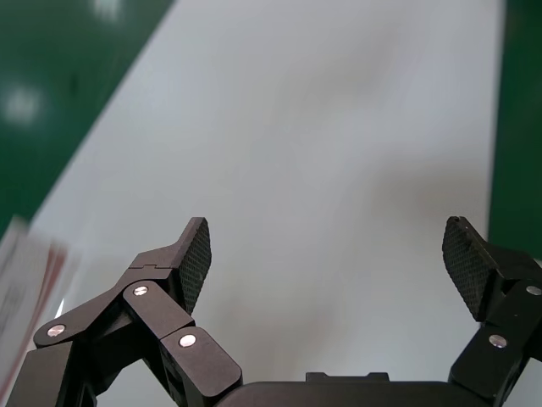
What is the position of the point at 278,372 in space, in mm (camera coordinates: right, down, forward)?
(9, 195, 422)

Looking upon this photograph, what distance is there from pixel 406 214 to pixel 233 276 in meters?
0.26

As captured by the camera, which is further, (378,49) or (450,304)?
(378,49)

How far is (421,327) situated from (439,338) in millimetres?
25

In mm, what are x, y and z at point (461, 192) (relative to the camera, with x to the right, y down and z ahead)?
(288, -16, 534)

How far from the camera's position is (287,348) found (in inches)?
17.08

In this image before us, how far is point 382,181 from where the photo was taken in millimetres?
536

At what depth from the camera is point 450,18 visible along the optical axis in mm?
687

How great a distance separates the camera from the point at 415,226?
50.4cm

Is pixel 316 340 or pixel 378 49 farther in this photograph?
pixel 378 49

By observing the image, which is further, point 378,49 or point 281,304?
point 378,49

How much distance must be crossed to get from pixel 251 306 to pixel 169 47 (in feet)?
1.49

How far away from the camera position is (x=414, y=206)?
20.43 inches

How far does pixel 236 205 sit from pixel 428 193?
282 mm

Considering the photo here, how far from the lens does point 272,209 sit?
512mm

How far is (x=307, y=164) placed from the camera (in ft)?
1.79

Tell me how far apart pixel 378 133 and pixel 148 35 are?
16.74 inches

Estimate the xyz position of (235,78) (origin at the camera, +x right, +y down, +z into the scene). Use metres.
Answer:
(-0.057, -0.204, 0.610)

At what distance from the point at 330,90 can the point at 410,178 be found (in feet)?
0.65

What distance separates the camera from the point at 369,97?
603mm

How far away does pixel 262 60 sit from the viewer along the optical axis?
62.9 centimetres
